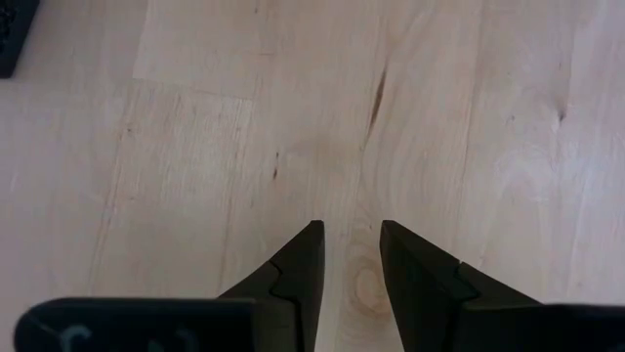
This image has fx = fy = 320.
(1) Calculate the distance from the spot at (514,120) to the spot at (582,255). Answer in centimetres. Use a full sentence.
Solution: A straight line from the spot at (514,120) to the spot at (582,255) would be 6.9 centimetres long.
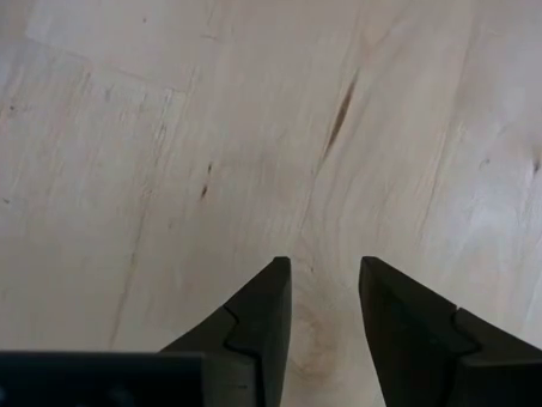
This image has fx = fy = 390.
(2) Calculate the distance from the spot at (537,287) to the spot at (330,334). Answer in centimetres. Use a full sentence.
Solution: A straight line from the spot at (537,287) to the spot at (330,334) would be 9.3 centimetres long.
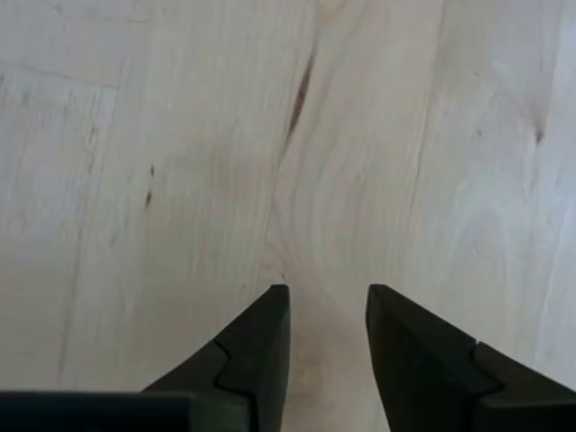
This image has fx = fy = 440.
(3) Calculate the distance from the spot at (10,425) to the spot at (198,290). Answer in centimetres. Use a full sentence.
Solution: A straight line from the spot at (10,425) to the spot at (198,290) would be 8.7 centimetres long.
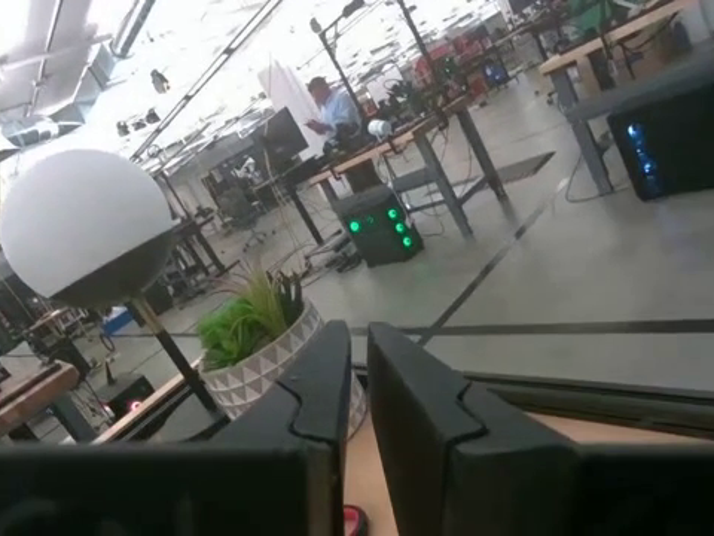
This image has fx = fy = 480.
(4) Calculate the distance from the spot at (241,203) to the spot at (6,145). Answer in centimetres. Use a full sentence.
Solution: A straight line from the spot at (241,203) to the spot at (6,145) would be 181.2 centimetres long.
